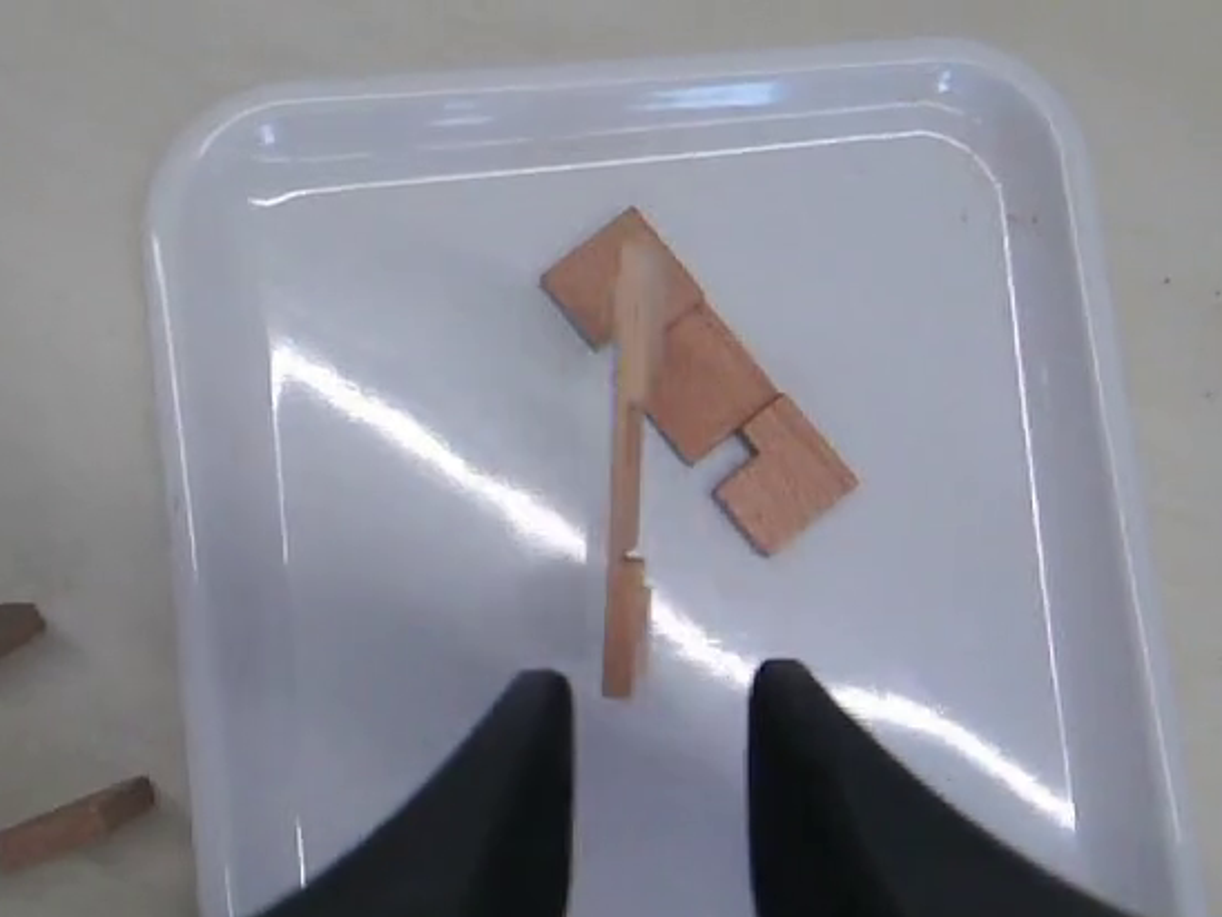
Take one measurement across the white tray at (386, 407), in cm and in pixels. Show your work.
True size ≈ 19.8 cm
Edges: (179, 605), (1141, 525)
Size in the image = sqrt((1141 - 179)^2 + (605 - 525)^2) = 965 px
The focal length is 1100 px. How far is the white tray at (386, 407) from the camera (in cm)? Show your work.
Distance from the camera = focal length * true size / size in the image = 1100 * 19.8 / 965 = 22.6 cm
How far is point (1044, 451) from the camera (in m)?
0.240
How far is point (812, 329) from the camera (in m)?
0.238
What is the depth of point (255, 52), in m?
0.234
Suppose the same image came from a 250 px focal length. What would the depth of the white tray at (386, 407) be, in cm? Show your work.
Distance from the camera = focal length * true size / size in the image = 250 * 19.8 / 965 = 5.1 cm
